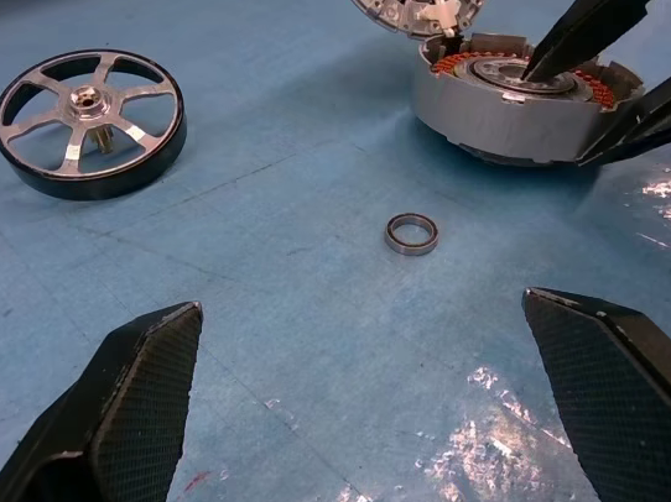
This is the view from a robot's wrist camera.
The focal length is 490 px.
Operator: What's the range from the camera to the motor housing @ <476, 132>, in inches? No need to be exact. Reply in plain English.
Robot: The depth of the motor housing @ <476, 132> is 8 in.
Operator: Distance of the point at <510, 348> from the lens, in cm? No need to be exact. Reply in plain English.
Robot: The distance between the lens and the point at <510, 348> is 16 cm.
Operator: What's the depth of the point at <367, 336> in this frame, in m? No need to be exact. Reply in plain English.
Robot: Along the camera's viewing axis, the point at <367, 336> is 0.16 m out.
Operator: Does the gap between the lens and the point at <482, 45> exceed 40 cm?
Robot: no
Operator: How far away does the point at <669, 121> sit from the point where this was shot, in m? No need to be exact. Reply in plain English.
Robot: The estimated depth of the point at <669, 121> from the camera is 0.17 m.
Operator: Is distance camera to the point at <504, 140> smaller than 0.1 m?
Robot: no
